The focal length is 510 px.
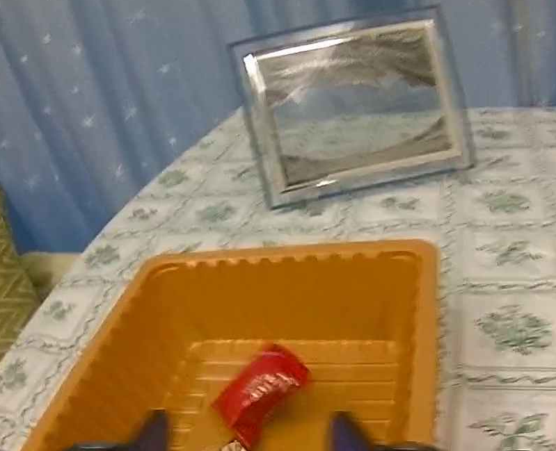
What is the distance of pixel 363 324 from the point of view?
342mm

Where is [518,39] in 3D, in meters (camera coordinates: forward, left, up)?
(0.627, -0.327, 0.263)

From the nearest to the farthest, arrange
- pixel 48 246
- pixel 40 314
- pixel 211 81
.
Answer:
pixel 40 314, pixel 211 81, pixel 48 246

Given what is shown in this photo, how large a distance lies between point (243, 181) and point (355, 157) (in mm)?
156

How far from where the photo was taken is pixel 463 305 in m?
0.35

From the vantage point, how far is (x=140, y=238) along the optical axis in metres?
0.55

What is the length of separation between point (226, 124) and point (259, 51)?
288mm

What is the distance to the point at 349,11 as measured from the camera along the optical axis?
0.72 meters

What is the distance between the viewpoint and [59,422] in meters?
0.26

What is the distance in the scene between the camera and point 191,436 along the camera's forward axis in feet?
1.01

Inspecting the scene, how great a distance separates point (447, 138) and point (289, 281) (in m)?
0.25

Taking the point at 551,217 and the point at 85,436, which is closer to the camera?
the point at 85,436

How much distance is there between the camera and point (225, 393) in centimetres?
29.5

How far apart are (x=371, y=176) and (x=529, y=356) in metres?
0.26

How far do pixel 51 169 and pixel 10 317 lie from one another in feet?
1.19

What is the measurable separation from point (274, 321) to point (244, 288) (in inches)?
1.24

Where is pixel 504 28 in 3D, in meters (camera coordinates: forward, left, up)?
(0.618, -0.303, 0.272)

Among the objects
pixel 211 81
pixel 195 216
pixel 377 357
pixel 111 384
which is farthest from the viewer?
pixel 211 81

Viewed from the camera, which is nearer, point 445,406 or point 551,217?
point 445,406

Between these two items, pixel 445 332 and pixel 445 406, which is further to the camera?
pixel 445 332

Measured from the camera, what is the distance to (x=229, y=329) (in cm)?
37.3

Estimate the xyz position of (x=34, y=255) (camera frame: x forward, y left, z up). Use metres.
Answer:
(0.988, 0.499, -0.051)

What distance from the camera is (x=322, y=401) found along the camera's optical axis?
0.31 metres
